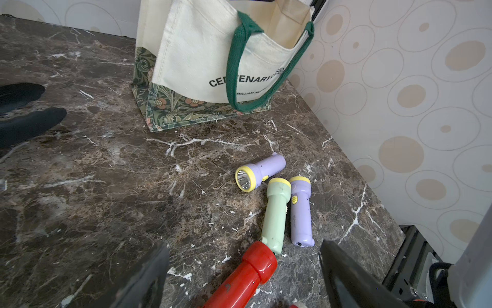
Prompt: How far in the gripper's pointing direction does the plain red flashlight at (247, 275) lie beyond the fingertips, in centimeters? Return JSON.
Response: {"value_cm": 7.2}

